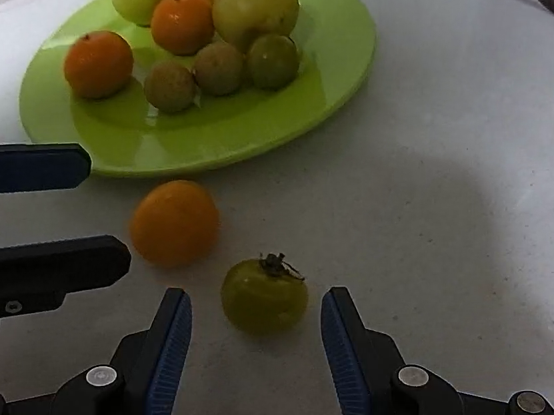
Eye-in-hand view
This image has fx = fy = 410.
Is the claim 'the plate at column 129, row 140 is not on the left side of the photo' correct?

No.

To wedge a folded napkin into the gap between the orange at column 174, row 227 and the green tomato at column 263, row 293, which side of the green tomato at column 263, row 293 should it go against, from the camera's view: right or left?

Left.

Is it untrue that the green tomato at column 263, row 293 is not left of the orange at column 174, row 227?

No.

